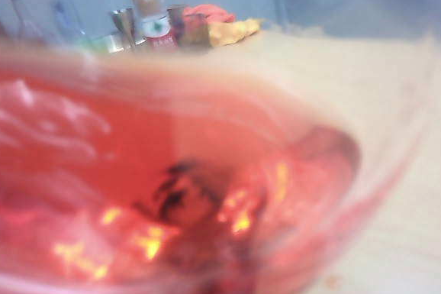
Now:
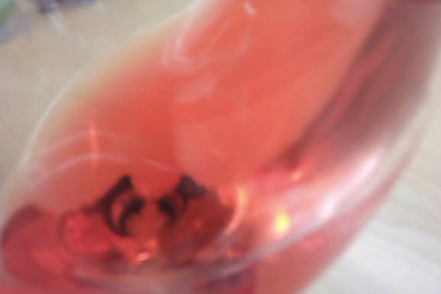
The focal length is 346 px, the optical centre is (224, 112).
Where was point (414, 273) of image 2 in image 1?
out of view
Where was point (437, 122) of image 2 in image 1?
out of view
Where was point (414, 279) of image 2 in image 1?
out of view
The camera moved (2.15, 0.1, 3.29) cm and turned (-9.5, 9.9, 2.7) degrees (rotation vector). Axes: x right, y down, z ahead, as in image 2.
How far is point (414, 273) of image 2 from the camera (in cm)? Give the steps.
Same point in image 1: out of view, so can't triangulate
Estimated depth ≈ 21.5 cm
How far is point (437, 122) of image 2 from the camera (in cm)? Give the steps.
Same point in image 1: out of view, so can't triangulate
Estimated depth ≈ 30.9 cm
